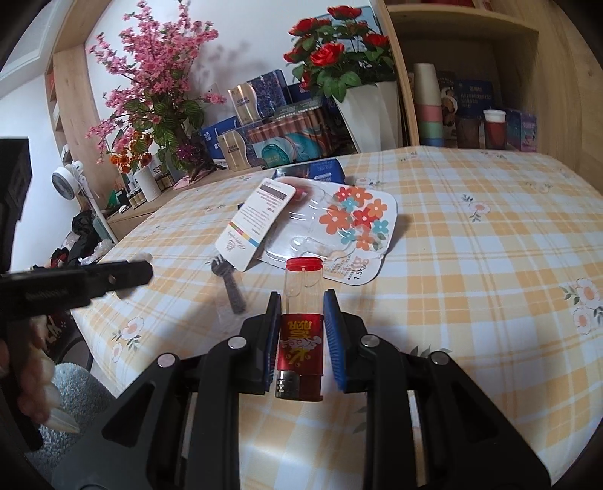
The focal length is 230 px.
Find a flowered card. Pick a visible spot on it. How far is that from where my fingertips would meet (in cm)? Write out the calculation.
Where the fingertips would meet: at (304, 305), depth: about 12.9 cm
Flowered card: at (344, 225), depth: about 23.0 cm
Forward = object depth - fingertip depth = 23.0 - 12.9 = 10.1 cm
Right of the fingertips: about 4.1 cm
Down from the fingertips: about -5.3 cm
Distance = sqrt(forward^2 + right^2 + down^2) = sqrt(10.1^2 + 4.1^2 + (-5.3)^2) = 12.1 cm
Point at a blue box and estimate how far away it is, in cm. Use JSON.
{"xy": [325, 170], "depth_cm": 36.0}
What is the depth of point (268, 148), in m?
0.602
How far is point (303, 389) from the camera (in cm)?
9.3
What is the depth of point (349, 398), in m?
0.112
